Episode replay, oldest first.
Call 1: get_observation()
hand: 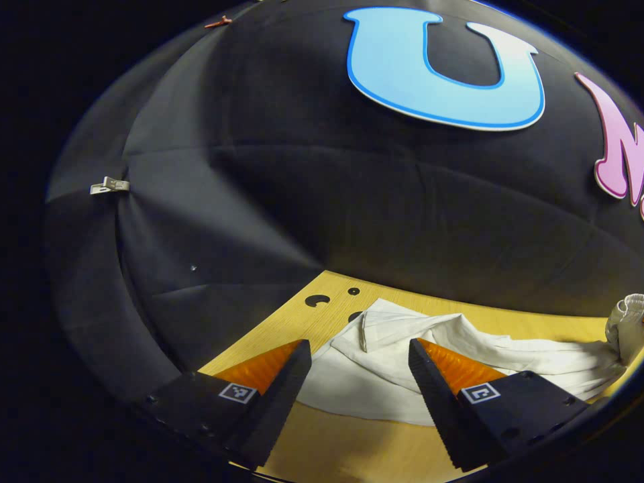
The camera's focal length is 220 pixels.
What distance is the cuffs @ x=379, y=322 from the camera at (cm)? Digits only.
29.6
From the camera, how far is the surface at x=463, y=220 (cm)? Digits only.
25.8
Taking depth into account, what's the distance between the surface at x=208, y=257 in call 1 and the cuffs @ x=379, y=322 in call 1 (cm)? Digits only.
37.8
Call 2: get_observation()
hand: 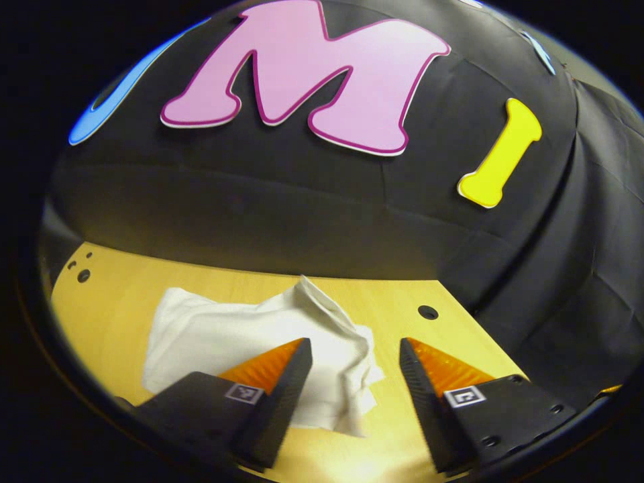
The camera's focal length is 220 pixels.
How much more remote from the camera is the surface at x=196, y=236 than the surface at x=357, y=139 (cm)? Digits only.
6.9
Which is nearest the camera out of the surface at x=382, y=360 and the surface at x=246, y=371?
surface at x=246, y=371
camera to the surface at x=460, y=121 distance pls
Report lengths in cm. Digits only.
27.3
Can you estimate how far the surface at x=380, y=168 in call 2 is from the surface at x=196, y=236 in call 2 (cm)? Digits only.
36.0
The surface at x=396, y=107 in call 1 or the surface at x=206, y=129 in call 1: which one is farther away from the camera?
surface at x=206, y=129 in call 1
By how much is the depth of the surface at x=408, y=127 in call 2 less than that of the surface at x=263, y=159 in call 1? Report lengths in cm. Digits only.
5.9
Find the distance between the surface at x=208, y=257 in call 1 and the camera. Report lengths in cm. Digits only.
43.2
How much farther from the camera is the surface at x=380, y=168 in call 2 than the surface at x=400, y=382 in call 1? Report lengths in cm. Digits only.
14.4
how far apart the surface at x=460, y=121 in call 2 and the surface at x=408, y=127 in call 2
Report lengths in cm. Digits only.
11.6
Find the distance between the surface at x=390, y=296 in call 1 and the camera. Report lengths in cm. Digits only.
38.8
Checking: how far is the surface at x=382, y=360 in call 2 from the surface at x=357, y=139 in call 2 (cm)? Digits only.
42.8
